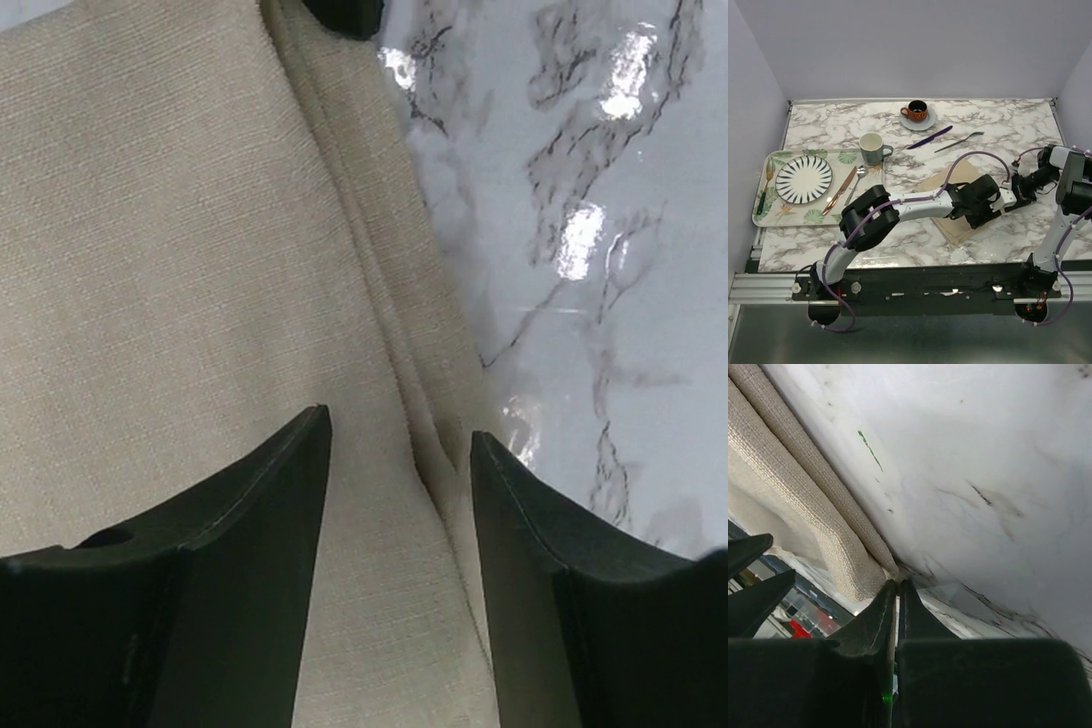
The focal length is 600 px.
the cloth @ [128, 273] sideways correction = left: 7 centimetres
